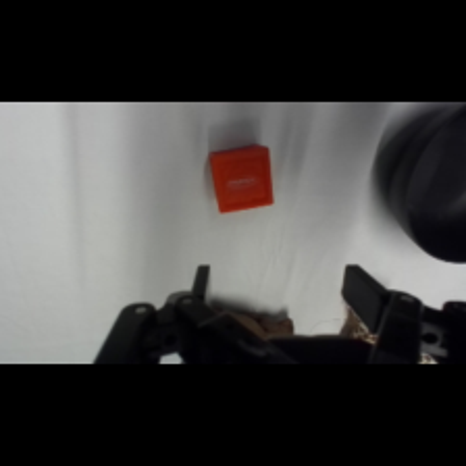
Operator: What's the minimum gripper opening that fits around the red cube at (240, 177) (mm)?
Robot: Around 51mm.
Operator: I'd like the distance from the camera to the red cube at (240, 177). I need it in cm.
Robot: Around 23.5cm.
